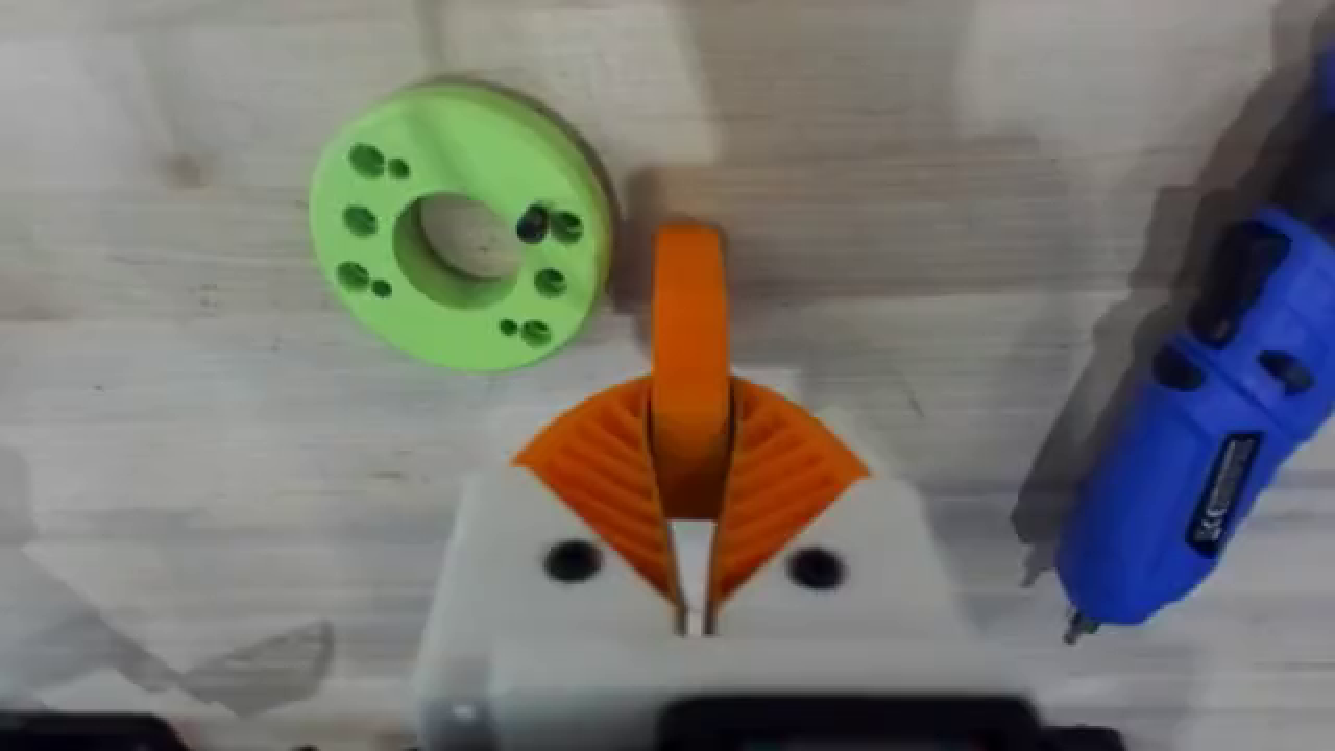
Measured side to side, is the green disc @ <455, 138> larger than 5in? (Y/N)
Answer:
N
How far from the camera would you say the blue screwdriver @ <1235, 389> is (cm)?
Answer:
21.6cm
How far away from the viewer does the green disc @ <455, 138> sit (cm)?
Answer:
20.6cm
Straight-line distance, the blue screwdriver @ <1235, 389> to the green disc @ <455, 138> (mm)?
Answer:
229mm
